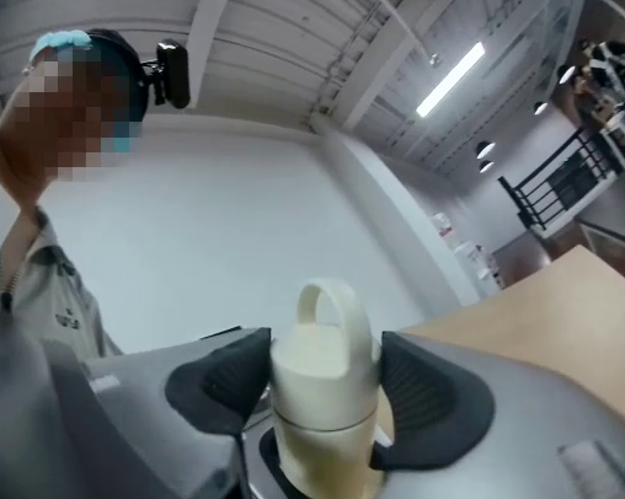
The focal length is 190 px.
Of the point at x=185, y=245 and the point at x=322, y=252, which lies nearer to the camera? the point at x=185, y=245
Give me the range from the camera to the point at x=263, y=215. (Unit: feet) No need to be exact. 3 ft
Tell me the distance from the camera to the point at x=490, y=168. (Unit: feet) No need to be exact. 12 ft
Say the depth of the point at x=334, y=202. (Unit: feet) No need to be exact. 5 ft
